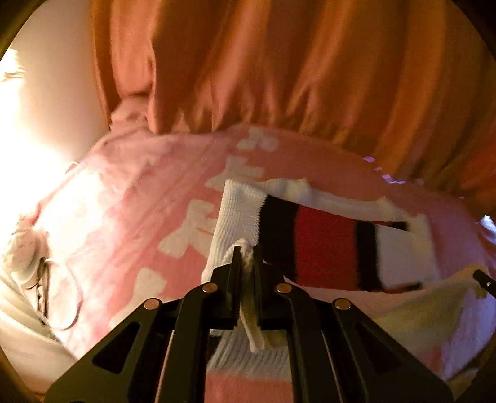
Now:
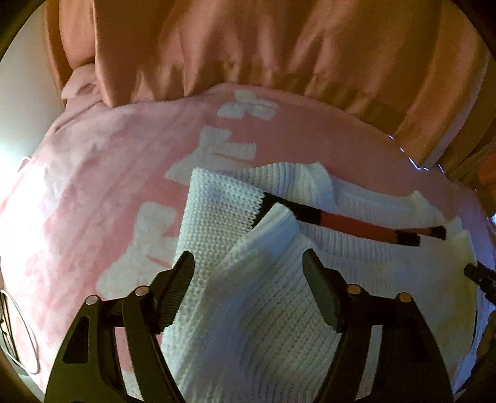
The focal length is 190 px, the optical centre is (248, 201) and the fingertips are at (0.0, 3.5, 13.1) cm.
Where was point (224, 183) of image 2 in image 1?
[244, 188]
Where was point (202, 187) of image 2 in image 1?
[232, 189]
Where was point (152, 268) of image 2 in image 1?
[199, 235]
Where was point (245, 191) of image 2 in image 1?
[256, 193]
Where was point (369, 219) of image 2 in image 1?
[336, 213]
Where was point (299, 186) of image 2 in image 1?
[289, 192]
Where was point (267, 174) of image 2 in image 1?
[269, 184]
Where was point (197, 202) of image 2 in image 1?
[229, 198]
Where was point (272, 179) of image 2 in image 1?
[272, 187]
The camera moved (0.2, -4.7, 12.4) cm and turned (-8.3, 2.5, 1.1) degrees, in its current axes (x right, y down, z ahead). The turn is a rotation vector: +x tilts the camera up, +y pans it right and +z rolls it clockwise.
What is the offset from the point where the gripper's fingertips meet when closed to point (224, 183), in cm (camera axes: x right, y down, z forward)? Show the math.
Same point in image 1: (244, 188)
Lens distortion: small
Corrected for the turn = (244, 188) rotated by (8.3, -2.5, -1.1) degrees = (235, 160)
Shift in y = 160 - 183 = -23 px
Pixels from centre = 160 - 201 = -41 px
Depth = (focal length * move down - pixels from centre * move ahead) / shift = (190 * (-4.7) - (-41) * 12.4) / (-23) = (-893 - (-508.4)) / (-23) = -384.6 / (-23) = 16.7 cm
Right of the camera = (x - centre x) * depth / focal length = (224 - 248) * 16.7 / 190 = -2.1 cm
Down from the camera = (y - centre y) * depth / focal length = (183 - 201) * 16.7 / 190 = -1.6 cm
Offset = (right, down, depth) - fingertips = (-2.1, -1.6, 16.7) - (0.0, 3.5, 13.1) = (-2.1, -5.1, 3.6) cm
Between the fingers? no
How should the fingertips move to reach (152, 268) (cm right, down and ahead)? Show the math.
Same point in image 1: (199, 235)
Lens distortion: too large to triangulate
Depth by eye ~ 14.4 cm
Right of the camera ~ -8.4 cm
Down from the camera ~ 5.8 cm
Offset = (right, down, depth) - fingertips = (-8.4, 5.8, 14.4) - (0.0, 3.5, 13.1) = (-8.4, 2.3, 1.3) cm
Between the fingers? no
